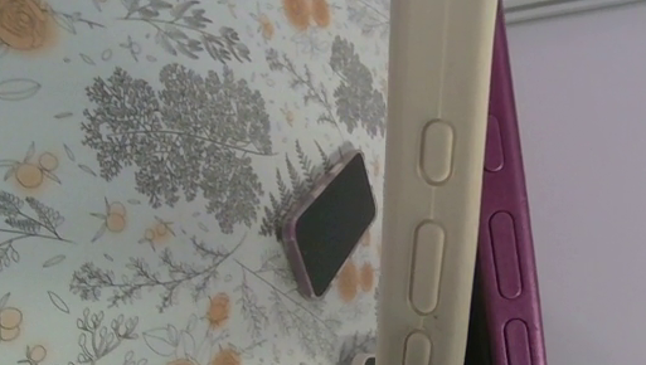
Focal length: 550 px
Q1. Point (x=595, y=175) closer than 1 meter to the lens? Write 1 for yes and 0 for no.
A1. 1

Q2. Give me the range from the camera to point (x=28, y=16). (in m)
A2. 0.261 meters

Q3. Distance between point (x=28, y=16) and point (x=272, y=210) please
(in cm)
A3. 19.5 centimeters

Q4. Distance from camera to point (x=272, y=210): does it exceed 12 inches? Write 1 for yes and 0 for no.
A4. 1

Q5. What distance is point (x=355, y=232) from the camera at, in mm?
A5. 496 millimeters

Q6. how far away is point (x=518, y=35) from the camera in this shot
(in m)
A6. 0.790 meters

